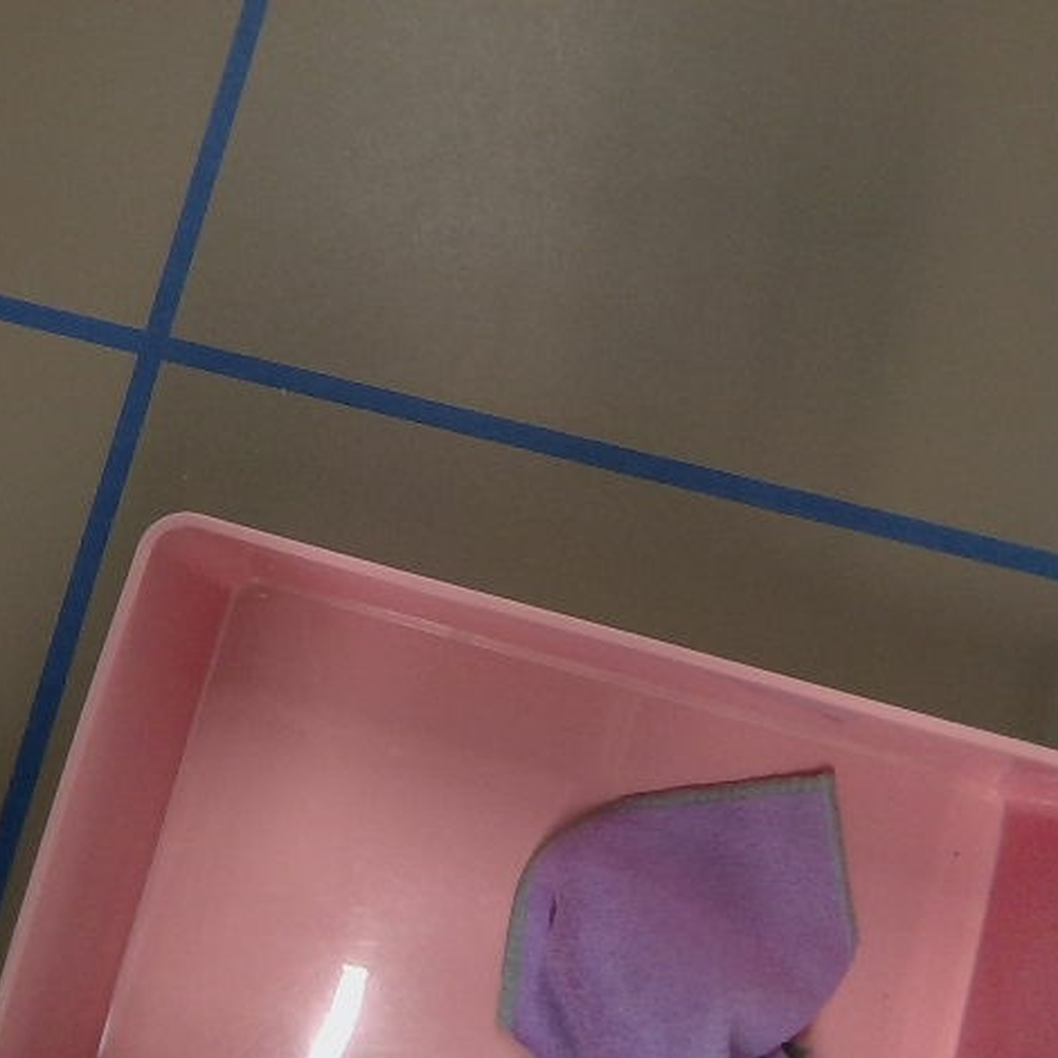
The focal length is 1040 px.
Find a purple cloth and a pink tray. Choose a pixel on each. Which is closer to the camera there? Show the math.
Purple cloth: at (683, 924), depth ≈ 35.3 cm
Pink tray: at (327, 752), depth ≈ 39.3 cm
Compare the depths: 35.3 < 39.3
Answer: purple cloth
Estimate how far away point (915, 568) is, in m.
0.40
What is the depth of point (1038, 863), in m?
0.36
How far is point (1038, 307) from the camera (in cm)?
40.6
